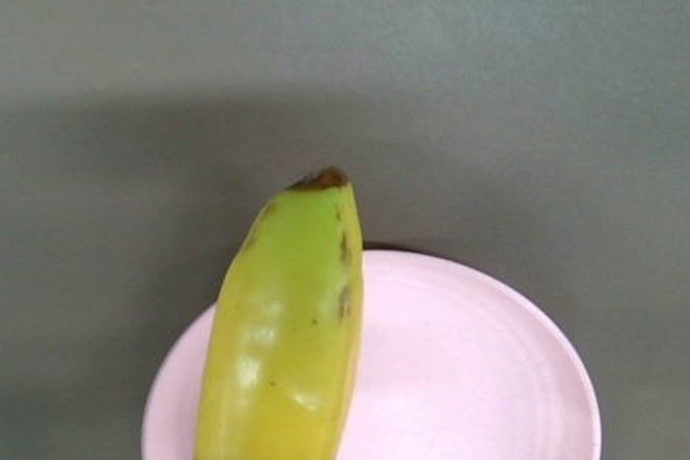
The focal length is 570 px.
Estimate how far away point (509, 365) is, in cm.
24.6
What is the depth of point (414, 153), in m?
0.22
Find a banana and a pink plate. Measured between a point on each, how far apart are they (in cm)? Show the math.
Banana: at (277, 385), depth ≈ 12.4 cm
Pink plate: at (470, 447), depth ≈ 26.6 cm
Difference in the image plane ≈ 9.9 cm
Depth difference = 26.6 - 12.4 = 14.2 cm
Total distance = √(difference in the image plane² + depth difference²) = √(9.9² + 14.2²) = 17.3 cm
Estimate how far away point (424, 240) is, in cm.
23.7
